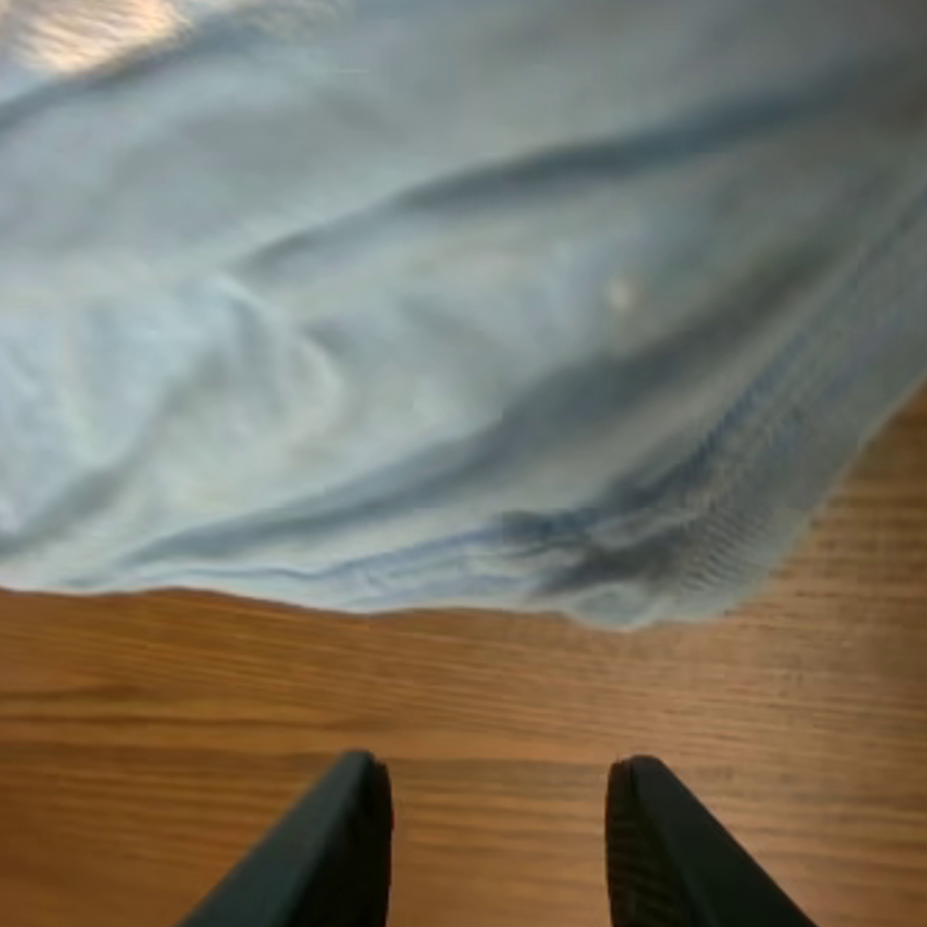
Where does the blue garment @ (351,292) sit relative to the end effector, in its frame, along all three axes?
(A) 1.0 inches to the right, 1.3 inches down, 3.4 inches forward (B) 1.0 inches to the left, 1.3 inches down, 3.4 inches forward (C) 1.0 inches to the right, 1.3 inches up, 3.4 inches forward (D) 1.0 inches to the left, 1.3 inches up, 3.4 inches forward

D

